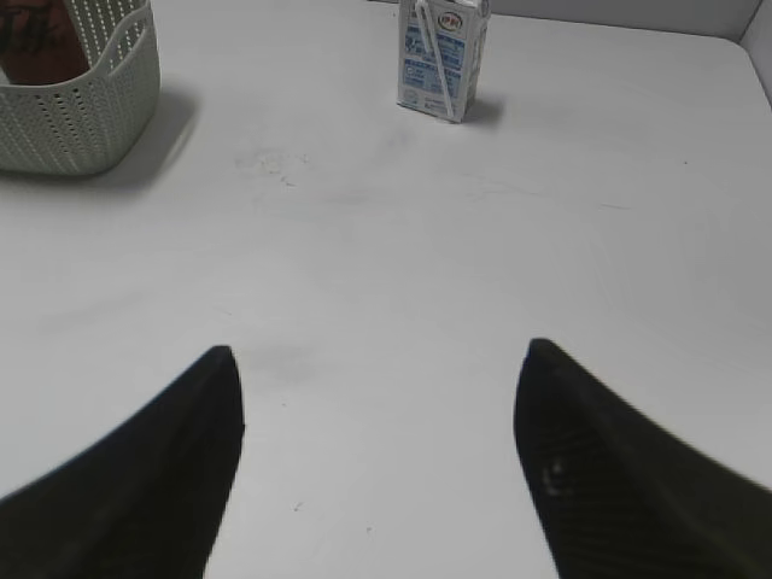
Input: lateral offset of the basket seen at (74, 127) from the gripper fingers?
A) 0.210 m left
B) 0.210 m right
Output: A)
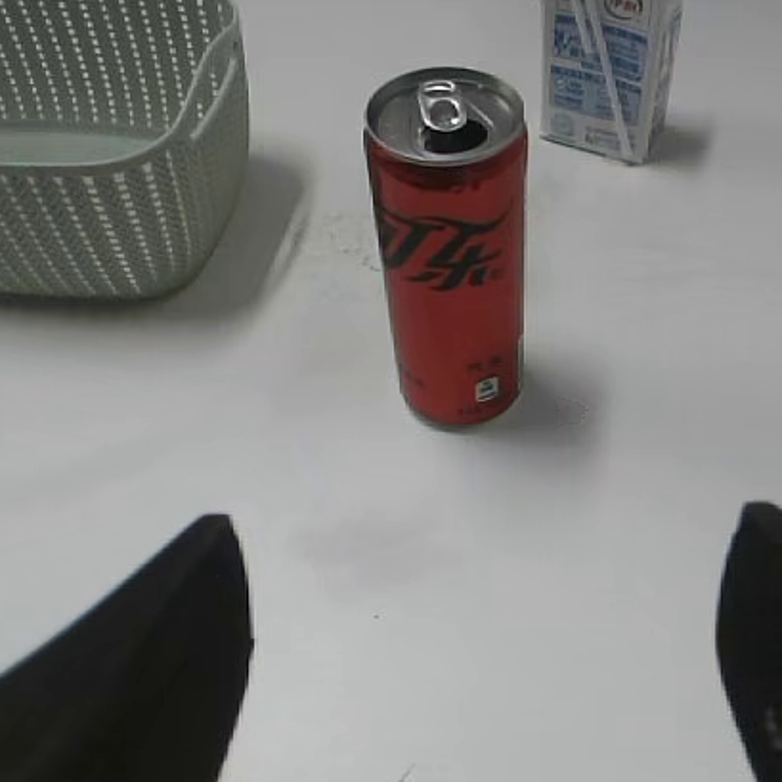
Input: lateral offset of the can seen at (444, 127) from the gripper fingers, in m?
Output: 0.011 m left
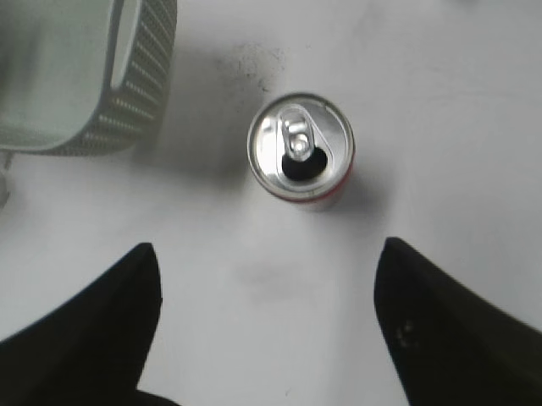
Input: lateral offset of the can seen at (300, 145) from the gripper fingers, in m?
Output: 0.017 m right
